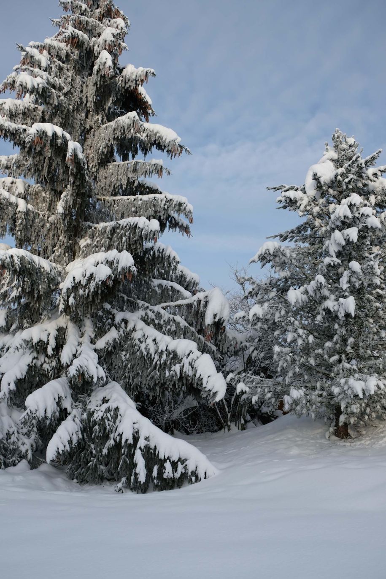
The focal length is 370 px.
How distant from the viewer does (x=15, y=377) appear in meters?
6.03

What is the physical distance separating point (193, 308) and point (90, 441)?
2.94 meters

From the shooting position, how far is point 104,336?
7.09m

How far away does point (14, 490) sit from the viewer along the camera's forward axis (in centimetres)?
447

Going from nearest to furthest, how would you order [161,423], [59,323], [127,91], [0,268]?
[0,268], [59,323], [127,91], [161,423]

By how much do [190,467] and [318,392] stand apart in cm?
298

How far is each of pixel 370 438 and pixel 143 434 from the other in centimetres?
472

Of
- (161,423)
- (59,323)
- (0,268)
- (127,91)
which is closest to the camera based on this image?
(0,268)

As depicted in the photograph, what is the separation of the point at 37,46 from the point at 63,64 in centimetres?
59

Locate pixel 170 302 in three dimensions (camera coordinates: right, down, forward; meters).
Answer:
(-0.46, 0.28, 7.61)

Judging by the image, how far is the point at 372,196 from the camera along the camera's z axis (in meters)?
7.92

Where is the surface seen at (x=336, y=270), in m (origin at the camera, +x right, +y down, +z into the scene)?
(3.01, -0.39, 7.71)

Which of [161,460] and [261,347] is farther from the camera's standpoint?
[261,347]

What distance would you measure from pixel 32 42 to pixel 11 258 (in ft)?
16.9

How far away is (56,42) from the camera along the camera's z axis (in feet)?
25.8

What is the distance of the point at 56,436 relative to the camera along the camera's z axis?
5.50 m

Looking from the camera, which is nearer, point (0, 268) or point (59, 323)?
point (0, 268)

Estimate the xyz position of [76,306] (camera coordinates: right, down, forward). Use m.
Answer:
(-2.01, 0.29, 6.36)

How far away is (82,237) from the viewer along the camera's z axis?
7.70 meters

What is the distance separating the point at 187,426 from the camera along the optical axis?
14.3m

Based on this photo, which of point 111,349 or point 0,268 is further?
point 111,349

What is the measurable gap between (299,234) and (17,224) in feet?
20.7

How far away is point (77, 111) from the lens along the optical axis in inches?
332
